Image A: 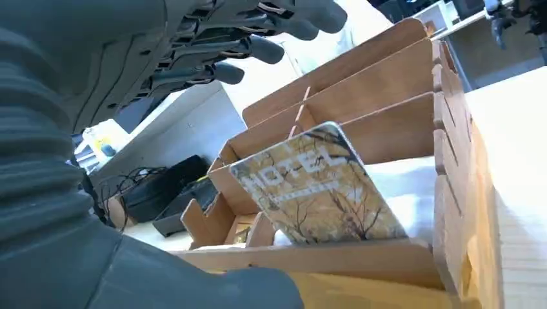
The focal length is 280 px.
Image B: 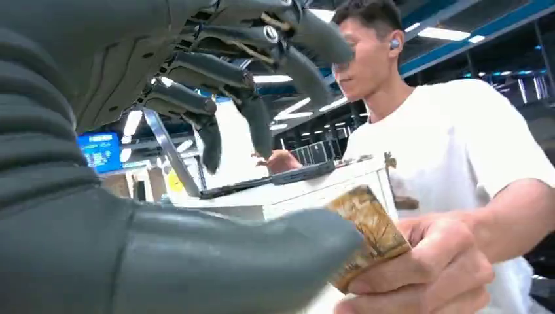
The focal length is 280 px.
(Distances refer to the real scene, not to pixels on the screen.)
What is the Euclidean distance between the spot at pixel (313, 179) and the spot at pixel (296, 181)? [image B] 21 millimeters
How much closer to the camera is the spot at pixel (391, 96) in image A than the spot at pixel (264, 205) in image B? 109 millimeters
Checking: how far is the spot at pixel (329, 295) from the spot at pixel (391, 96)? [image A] 132 millimeters
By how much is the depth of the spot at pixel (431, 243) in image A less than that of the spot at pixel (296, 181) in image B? 219 millimeters
